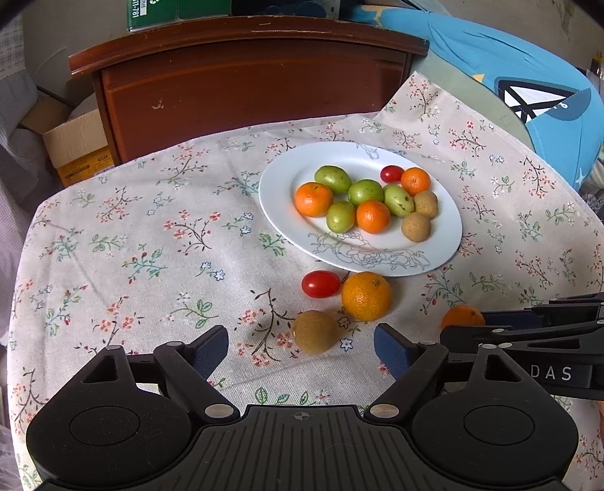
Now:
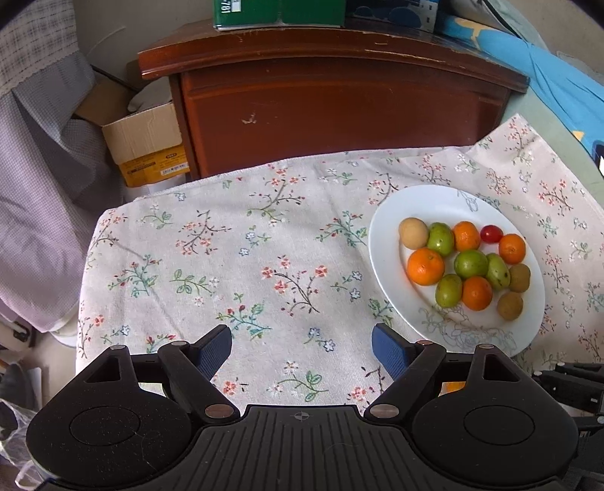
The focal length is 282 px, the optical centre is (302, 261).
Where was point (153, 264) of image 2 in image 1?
[77, 234]
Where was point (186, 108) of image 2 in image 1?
[106, 101]
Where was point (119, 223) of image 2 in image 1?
[52, 207]
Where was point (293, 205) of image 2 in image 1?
[196, 172]
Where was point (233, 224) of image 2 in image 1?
[144, 194]
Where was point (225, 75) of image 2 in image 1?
[136, 69]
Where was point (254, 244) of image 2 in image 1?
[160, 205]
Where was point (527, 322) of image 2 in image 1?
[441, 243]
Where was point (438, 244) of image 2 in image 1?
[327, 180]
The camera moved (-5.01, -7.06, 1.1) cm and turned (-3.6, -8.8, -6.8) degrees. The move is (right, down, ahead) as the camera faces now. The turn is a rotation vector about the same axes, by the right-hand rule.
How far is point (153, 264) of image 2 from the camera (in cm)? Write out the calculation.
In image 1: (77, 234)
Lens distortion: too large to triangulate
Depth ≈ 23.8 cm
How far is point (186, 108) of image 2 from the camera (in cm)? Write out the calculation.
In image 1: (106, 101)
Lens distortion: too large to triangulate
Depth ≈ 23.5 cm
